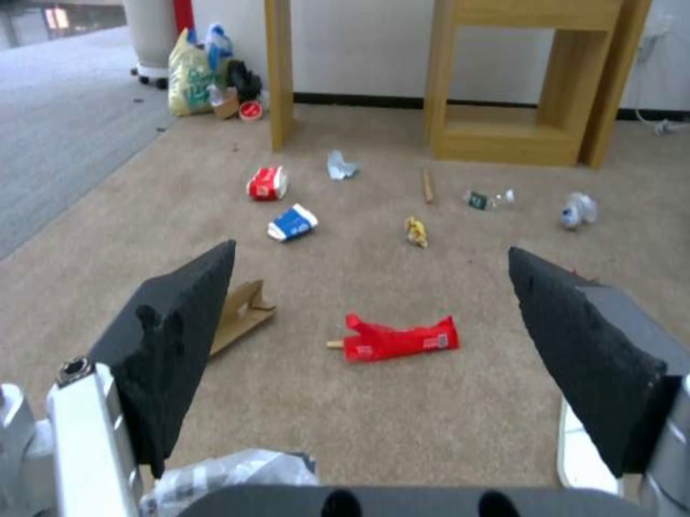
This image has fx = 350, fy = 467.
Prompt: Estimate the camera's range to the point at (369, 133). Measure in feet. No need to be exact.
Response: 6

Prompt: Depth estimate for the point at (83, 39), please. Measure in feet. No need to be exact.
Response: 12

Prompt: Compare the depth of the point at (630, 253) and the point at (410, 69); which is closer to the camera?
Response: point at (630, 253)

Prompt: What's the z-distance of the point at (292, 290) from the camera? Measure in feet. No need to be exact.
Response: 3

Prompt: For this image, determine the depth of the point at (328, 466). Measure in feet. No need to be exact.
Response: 2

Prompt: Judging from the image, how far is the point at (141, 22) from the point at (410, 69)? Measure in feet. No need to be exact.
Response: 5

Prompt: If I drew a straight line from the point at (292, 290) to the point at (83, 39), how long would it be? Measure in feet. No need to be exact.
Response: 14

